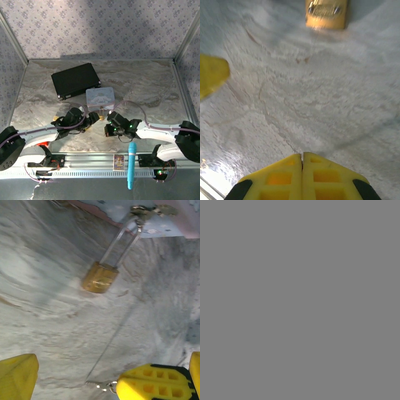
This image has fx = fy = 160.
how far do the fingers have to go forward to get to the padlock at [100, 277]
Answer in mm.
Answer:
The padlock at [100, 277] is 65 mm ahead.
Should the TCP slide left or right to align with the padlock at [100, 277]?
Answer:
It's left for the padlock at [100, 277].
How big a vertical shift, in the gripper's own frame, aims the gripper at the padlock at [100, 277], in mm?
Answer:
Just 29 mm up.
